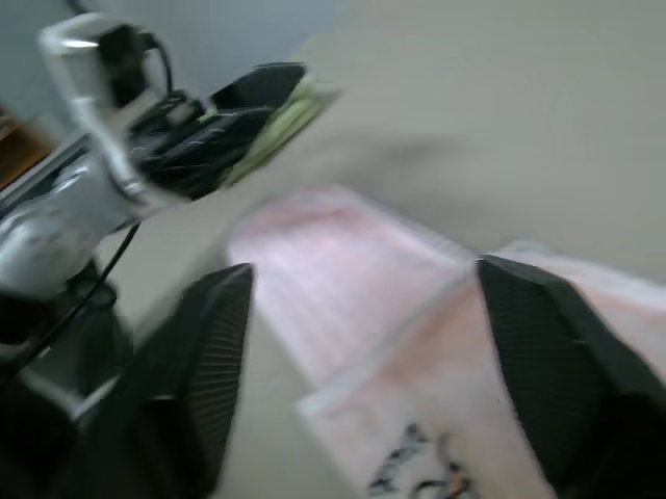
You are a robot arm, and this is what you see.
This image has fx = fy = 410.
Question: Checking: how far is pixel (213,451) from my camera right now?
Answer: 2.7 inches.

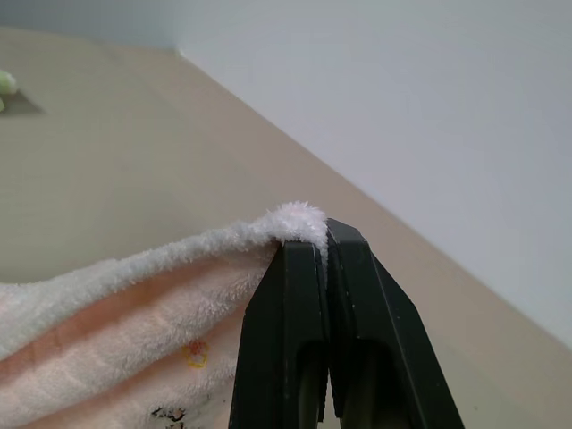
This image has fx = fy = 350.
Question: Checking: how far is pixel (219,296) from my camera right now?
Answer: 3.6 inches.

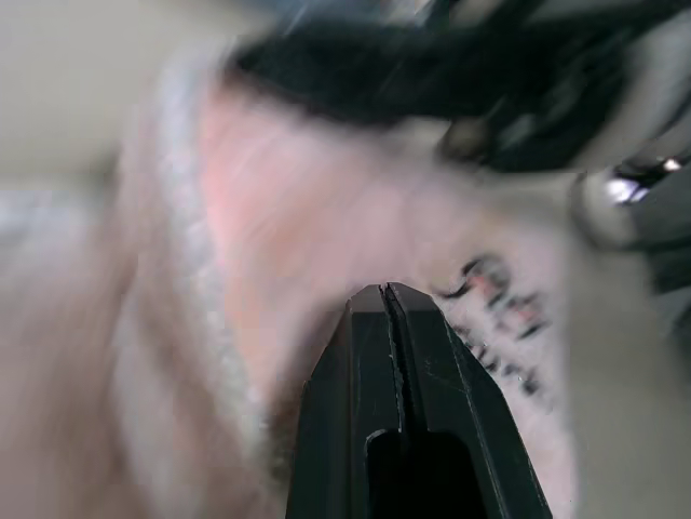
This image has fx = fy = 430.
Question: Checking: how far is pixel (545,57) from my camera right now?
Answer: 4.8 inches.

